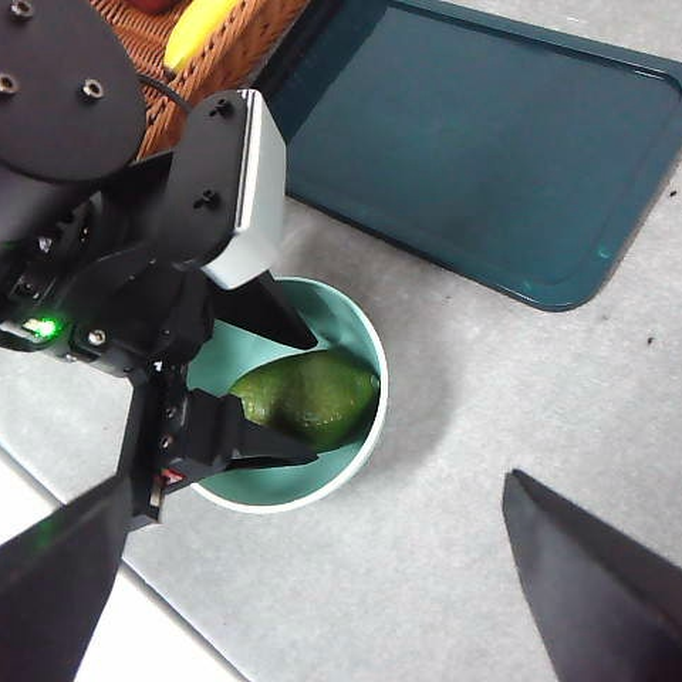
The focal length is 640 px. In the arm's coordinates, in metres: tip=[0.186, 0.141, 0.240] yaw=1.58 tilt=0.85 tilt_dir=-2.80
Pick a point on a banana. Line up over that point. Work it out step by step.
Banana: at (183, 46)
Spot straight below the gripper: (467, 576)
Offset right in the image ≈ -0.149 m
Offset up in the image ≈ 0.326 m
Image right, in the arm's axes = (cos(yaw), sin(yaw)) = (cos(1.58), sin(1.58)) = (-0.009, 1.000)
Image up, in the arm's axes = (-sin(yaw), cos(yaw)) = (-1.000, -0.009)
Move = offset right * image right + offset up * image up = -0.149 * (-0.009, 1.000) + 0.326 * (-1.000, -0.009) = (-0.325, -0.152) m
Target = tip + move = (0.186, 0.141) + (-0.325, -0.152) = (-0.139, -0.011) m
Distance to move = sqrt((-0.325)^2 + (-0.152)^2) = 0.359 m
Lined up already (within 0.02 m)? 0.359 >= 0.02, so no
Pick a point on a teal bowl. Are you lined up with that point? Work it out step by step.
Teal bowl: at (263, 490)
Spot straight below the gripper: (467, 576)
Offset right in the image ≈ -0.092 m
Offset up in the image ≈ 0.038 m
Image right, in the arm's axes = (cos(yaw), sin(yaw)) = (cos(1.58), sin(1.58)) = (-0.009, 1.000)
Image up, in the arm's axes = (-sin(yaw), cos(yaw)) = (-1.000, -0.009)
Move = offset right * image right + offset up * image up = -0.092 * (-0.009, 1.000) + 0.038 * (-1.000, -0.009) = (-0.037, -0.092) m
Target = tip + move = (0.186, 0.141) + (-0.037, -0.092) = (0.149, 0.049) m
Distance to move = sqrt((-0.037)^2 + (-0.092)^2) = 0.099 m
Lined up (within 0.02 m)? 0.099 >= 0.02, so no
